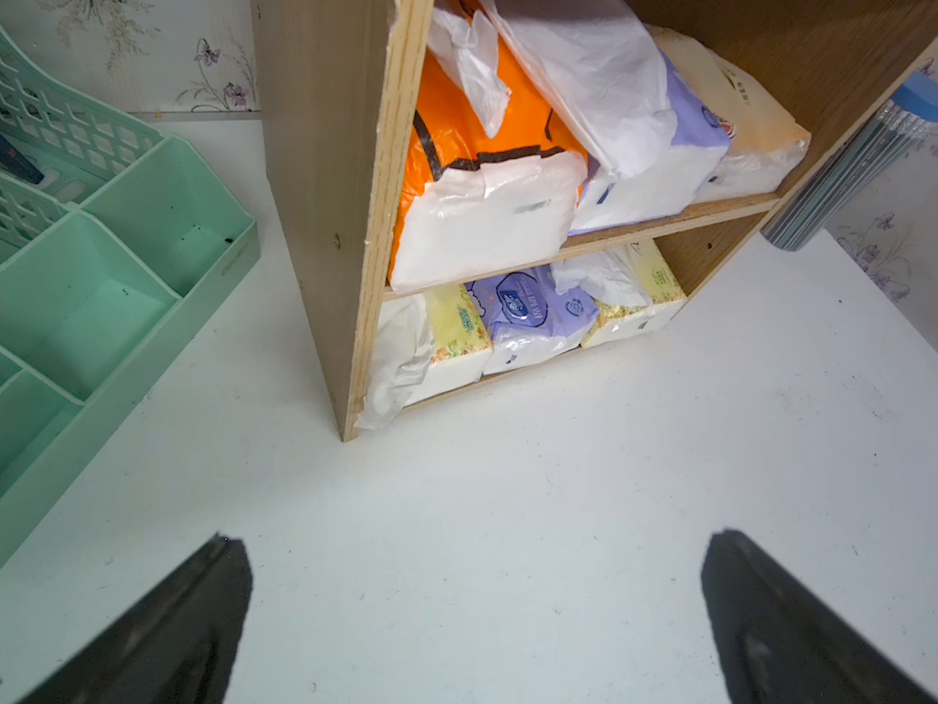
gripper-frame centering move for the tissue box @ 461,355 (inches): left 0.5 and down 4.0
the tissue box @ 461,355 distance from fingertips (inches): 9.3
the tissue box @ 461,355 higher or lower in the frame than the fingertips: higher
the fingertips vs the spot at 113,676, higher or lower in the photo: higher
